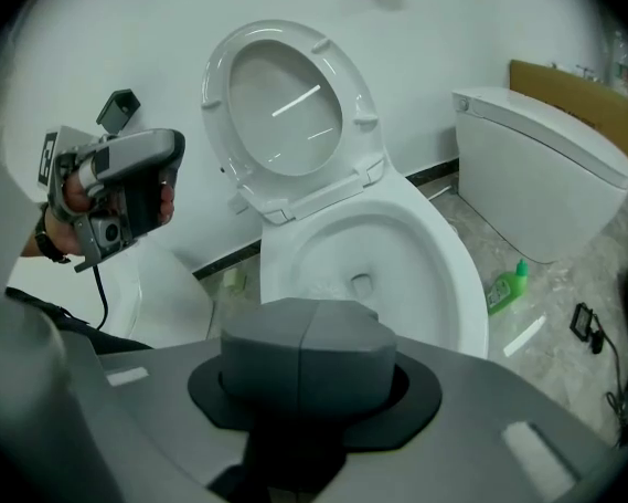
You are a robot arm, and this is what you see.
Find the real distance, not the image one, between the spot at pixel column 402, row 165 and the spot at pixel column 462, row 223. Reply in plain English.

Around 41 cm.

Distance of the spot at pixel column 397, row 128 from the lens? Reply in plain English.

I'd say 60 cm.

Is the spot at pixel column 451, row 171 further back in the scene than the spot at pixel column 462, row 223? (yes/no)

yes

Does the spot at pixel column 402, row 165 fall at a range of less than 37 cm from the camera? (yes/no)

no

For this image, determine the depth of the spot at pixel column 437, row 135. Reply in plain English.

62 cm, roughly.

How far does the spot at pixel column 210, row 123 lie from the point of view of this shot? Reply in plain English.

Looks like 27 cm.

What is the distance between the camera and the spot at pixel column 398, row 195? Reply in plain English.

That's 32 cm.

